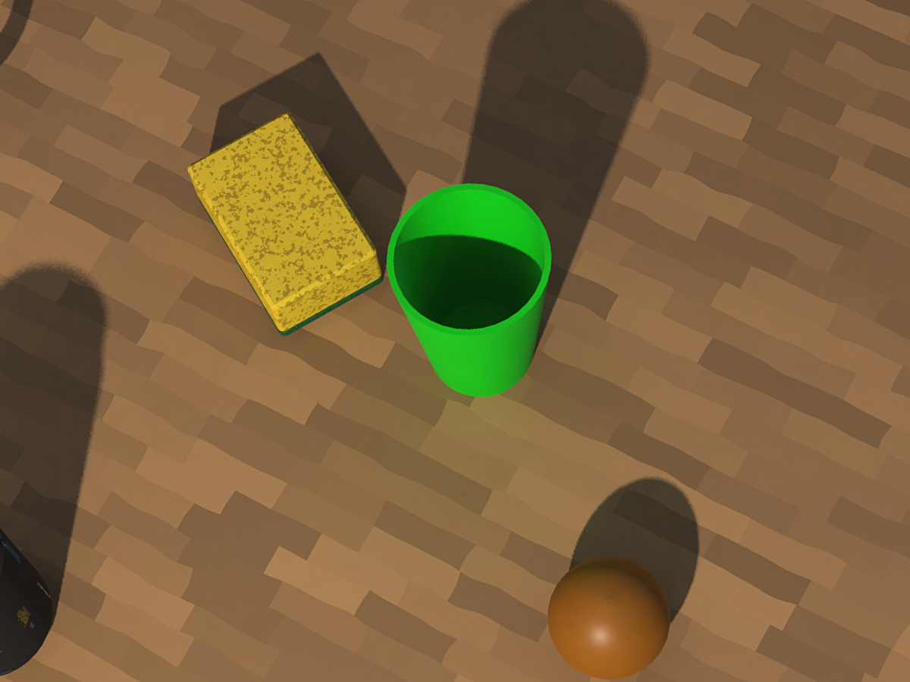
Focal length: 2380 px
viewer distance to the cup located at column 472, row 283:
117.1 cm
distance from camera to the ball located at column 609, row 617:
107.4 cm
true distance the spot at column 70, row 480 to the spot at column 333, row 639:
15.5 cm
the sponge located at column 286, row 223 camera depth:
117.0 cm
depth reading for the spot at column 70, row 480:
117.2 cm
